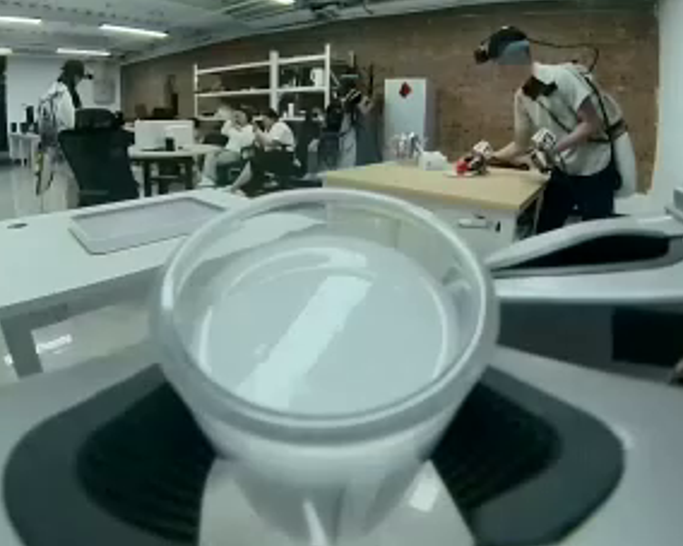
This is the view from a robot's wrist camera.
Say the depth of point x=6, y=251. 0.56 m
Guess how far point x=268, y=66 is from the lens. 3.96 m
Please report how much more distance separates the camera from point x=272, y=25 than from point x=395, y=121. 0.63 m
Find the depth of point x=556, y=39. 2.75 m
Estimate depth: point x=472, y=8. 2.98 m
Need depth of point x=400, y=82 from the camera. 3.18 m
Please estimate how far point x=472, y=8 lies from point x=268, y=66. 2.56 m
Could you tell me how far apart point x=400, y=82 and point x=6, y=251 really are? 3.43 m
